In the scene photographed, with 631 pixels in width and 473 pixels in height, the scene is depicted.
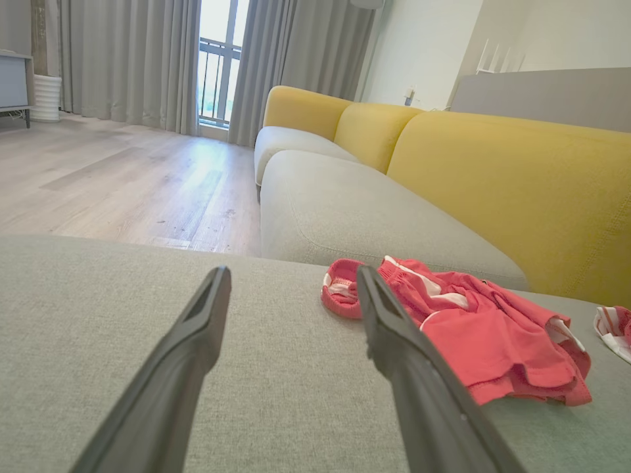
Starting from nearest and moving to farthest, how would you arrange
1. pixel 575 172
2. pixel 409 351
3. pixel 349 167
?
1. pixel 409 351
2. pixel 575 172
3. pixel 349 167

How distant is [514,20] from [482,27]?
172 millimetres

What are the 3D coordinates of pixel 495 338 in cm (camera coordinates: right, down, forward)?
(15.0, 8.5, 27.2)

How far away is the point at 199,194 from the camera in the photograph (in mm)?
1733

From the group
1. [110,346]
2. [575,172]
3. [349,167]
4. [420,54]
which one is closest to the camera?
[110,346]

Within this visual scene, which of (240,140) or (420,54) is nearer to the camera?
(420,54)

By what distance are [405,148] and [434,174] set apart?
0.332 metres

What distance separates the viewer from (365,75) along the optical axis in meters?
3.359

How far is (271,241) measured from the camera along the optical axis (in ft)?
2.638

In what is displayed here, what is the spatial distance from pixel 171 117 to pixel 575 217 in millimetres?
3545

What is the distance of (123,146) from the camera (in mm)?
2332

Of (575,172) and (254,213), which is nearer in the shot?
(575,172)

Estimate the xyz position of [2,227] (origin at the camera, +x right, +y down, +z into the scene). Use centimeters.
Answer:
(-103.6, -3.2, 96.3)

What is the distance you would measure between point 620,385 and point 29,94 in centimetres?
320.7

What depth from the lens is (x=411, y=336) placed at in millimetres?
76

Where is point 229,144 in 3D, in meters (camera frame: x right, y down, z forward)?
(-0.932, -0.995, 3.441)

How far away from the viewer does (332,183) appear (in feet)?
3.253

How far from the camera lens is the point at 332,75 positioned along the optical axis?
11.429 feet

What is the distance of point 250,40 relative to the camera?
3.217 m

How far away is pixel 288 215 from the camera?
0.773 metres

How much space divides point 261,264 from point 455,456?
1.224 ft

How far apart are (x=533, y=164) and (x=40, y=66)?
11.304 feet

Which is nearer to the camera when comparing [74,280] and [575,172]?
[74,280]
